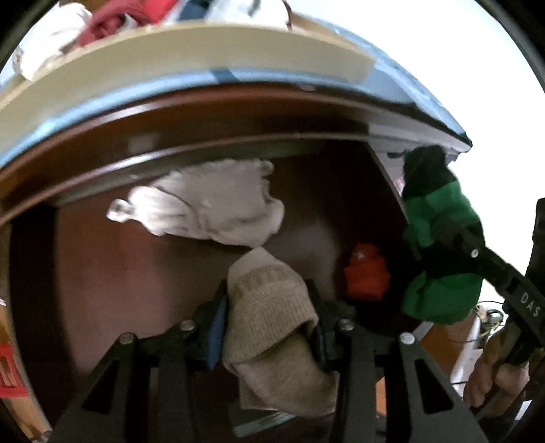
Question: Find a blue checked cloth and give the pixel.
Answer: I can't tell, because I don't see any blue checked cloth.

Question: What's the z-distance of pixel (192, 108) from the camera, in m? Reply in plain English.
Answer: Depth: 0.103 meters.

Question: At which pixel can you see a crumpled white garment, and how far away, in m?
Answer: (204, 204), 0.188 meters

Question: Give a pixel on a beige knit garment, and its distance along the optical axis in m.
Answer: (269, 307), 0.087 meters

